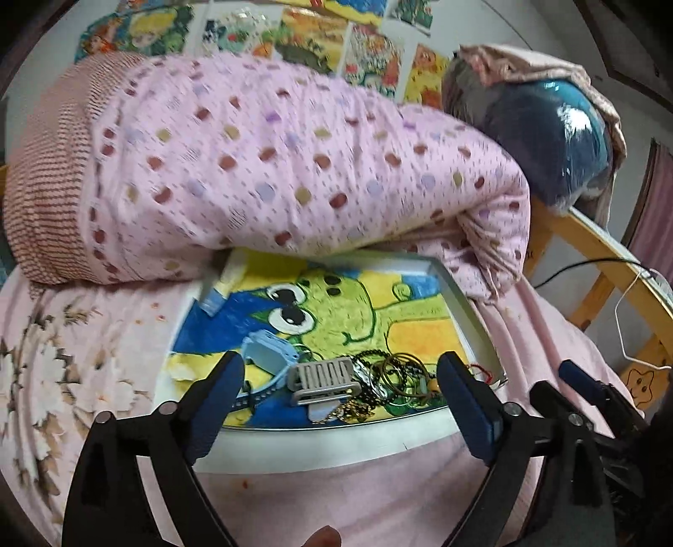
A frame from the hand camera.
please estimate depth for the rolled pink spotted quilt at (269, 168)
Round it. Close to 10 in.
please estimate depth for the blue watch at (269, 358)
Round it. Close to 9 in.
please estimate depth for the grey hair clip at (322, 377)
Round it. Close to 8 in.
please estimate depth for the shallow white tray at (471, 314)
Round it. Close to 13 in.
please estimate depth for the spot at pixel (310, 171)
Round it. Close to 10 in.
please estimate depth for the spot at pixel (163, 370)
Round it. Close to 8 in.
